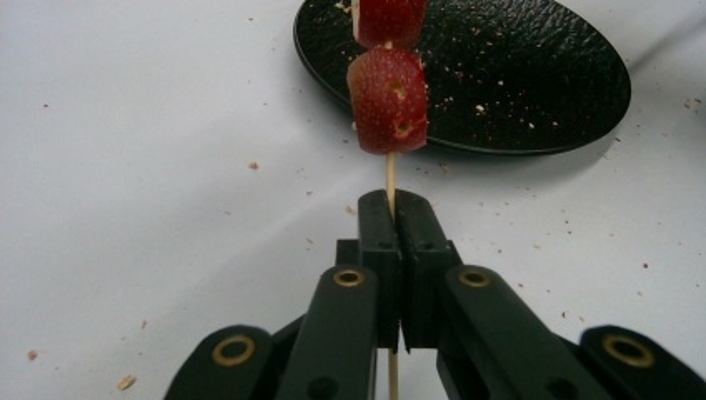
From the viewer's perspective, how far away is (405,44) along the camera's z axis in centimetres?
10.3

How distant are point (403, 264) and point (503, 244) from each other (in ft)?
0.328

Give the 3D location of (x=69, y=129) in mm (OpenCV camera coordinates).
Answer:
(-147, -37, 185)

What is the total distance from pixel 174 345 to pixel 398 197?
9.7 centimetres

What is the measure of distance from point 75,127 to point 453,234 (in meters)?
0.199

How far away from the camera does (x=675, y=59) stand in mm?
281

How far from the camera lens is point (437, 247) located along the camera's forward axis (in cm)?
7.8

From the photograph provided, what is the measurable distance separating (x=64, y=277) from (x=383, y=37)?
0.485 feet

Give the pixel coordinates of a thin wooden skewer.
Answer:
(388, 174)

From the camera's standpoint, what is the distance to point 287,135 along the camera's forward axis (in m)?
0.195

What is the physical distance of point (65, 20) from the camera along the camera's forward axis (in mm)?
243

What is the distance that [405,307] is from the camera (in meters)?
0.082

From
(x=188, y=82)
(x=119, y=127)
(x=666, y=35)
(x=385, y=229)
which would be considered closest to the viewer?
(x=385, y=229)

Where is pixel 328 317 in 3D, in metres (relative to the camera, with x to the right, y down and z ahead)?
(-0.004, 0.020, 0.061)

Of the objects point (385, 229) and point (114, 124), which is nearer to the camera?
point (385, 229)

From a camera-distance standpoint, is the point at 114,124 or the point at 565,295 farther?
the point at 114,124

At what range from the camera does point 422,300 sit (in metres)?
0.078

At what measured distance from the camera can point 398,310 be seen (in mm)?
82
